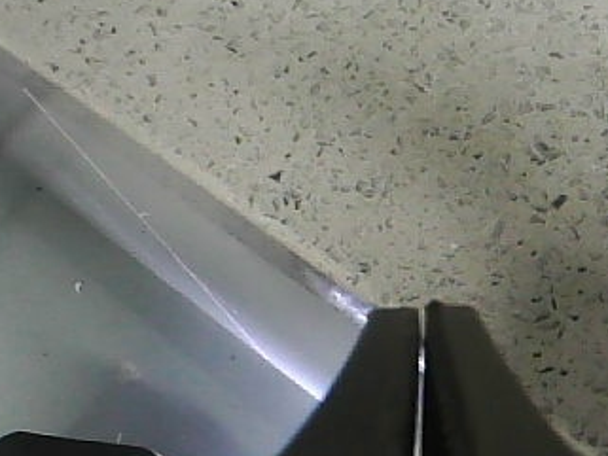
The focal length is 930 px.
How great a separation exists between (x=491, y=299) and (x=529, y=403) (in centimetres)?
11.4

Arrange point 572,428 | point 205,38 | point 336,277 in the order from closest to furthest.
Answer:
1. point 572,428
2. point 336,277
3. point 205,38

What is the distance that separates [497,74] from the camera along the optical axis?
0.22 m

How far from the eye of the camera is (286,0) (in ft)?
0.79

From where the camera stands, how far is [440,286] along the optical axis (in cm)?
20.2

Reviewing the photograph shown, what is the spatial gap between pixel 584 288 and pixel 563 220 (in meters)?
0.02

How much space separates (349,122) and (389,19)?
31 millimetres

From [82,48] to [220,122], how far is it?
0.04m

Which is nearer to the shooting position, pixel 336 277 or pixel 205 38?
pixel 336 277

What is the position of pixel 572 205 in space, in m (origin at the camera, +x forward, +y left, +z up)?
(0.204, -0.060, 0.005)

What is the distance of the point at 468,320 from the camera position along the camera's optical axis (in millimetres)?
107

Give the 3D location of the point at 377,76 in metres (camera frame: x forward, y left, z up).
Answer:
(0.226, -0.018, 0.037)

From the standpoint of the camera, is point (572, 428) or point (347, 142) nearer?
point (572, 428)

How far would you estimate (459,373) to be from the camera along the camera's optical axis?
93 millimetres

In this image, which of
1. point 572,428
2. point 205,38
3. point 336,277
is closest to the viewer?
point 572,428

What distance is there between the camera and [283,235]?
0.21 m

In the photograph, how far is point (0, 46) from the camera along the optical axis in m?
0.25

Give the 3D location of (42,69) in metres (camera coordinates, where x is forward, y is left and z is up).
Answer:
(0.244, 0.065, 0.041)

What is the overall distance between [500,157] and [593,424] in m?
0.06

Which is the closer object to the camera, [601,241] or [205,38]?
[601,241]

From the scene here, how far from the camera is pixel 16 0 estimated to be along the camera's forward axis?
0.26 meters

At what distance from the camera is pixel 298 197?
0.22 m

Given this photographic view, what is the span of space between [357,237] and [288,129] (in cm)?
3.3
